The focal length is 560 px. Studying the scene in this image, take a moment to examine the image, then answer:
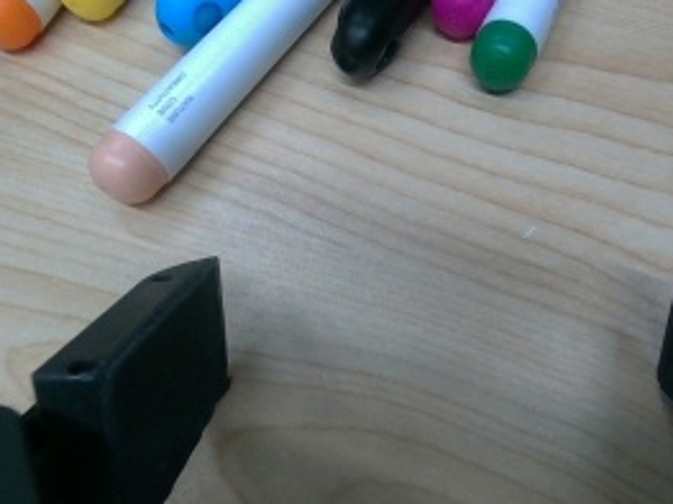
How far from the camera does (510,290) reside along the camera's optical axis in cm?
10.8

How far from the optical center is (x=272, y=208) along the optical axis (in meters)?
0.12

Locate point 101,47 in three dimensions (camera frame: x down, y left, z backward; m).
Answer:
(-0.053, 0.060, -0.151)

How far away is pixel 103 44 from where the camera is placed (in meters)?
0.15

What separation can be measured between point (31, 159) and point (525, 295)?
11.4 centimetres

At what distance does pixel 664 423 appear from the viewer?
0.306 ft

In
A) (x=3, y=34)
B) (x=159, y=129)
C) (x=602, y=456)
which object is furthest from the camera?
(x=3, y=34)

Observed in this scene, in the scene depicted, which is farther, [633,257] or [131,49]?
[131,49]

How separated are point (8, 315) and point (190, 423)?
0.06 meters

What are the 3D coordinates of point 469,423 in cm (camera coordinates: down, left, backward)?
(3.1, -2.4, -9.7)

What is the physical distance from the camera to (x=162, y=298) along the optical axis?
0.07 metres

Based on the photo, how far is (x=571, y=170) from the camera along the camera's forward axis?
12.0 cm

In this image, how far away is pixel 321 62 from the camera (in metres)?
0.14

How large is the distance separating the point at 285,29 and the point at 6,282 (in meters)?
0.08

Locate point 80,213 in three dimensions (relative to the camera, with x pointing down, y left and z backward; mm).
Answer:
(-8, 55, -126)

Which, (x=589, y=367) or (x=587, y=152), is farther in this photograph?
(x=587, y=152)

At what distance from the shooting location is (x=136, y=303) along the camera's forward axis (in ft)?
0.24

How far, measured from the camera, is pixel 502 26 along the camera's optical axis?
0.407 ft

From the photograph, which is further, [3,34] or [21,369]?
[3,34]

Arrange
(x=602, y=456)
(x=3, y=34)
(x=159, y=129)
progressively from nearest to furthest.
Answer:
(x=602, y=456)
(x=159, y=129)
(x=3, y=34)

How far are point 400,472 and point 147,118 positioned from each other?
0.278ft

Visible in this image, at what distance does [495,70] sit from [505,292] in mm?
52

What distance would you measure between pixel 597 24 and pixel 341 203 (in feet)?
0.28
